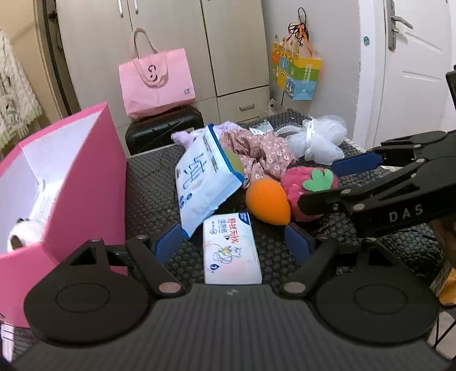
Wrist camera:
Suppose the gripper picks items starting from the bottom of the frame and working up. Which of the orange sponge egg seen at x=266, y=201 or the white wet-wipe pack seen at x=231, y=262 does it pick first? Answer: the white wet-wipe pack
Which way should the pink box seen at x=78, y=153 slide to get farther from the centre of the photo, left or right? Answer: left
